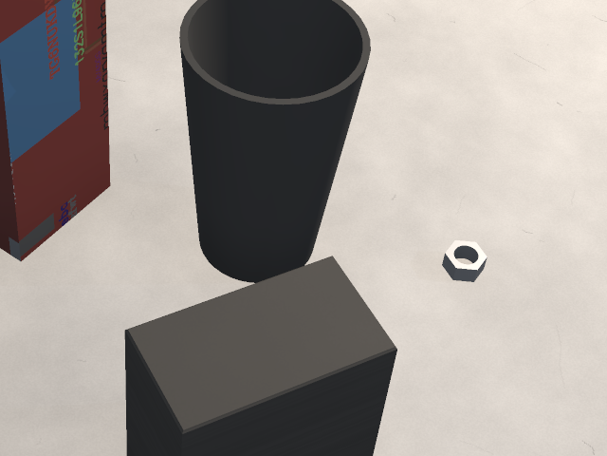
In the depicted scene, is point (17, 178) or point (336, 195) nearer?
point (17, 178)

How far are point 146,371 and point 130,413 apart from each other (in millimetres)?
45

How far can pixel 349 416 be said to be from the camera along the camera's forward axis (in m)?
0.48

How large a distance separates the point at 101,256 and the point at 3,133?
8.3cm

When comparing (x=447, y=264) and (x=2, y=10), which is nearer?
(x=2, y=10)

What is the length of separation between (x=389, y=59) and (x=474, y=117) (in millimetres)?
56

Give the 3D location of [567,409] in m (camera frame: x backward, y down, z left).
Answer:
(-0.554, 0.074, -0.107)

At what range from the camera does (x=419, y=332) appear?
0.57m

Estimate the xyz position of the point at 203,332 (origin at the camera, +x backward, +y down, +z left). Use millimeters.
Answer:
(-458, 35, 33)

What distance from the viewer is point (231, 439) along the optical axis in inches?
17.68

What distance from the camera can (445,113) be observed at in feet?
2.18

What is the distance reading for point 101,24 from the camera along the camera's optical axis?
0.54 metres

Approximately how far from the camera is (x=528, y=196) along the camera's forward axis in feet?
2.07

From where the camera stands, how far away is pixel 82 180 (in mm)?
589

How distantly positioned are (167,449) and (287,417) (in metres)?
0.04

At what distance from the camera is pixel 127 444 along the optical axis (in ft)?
1.66

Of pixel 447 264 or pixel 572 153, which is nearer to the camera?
pixel 447 264
